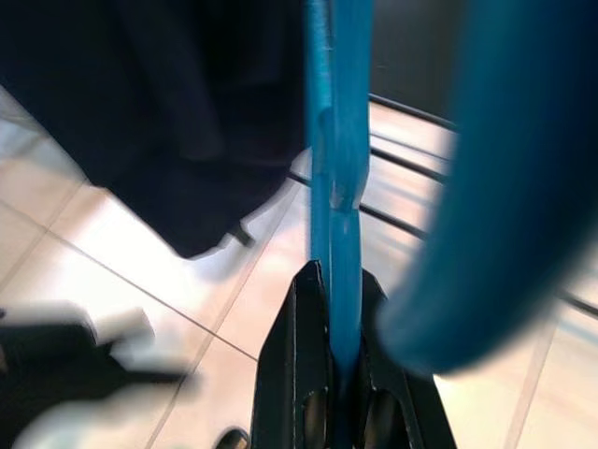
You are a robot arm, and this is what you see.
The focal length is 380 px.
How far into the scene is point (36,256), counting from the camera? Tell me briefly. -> Somewhere near 0.968 meters.
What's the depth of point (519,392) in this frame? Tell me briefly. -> 0.660 meters.
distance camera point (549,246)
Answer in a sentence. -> The depth is 0.059 meters.
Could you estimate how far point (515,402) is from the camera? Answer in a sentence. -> The camera is 0.655 meters from point (515,402).
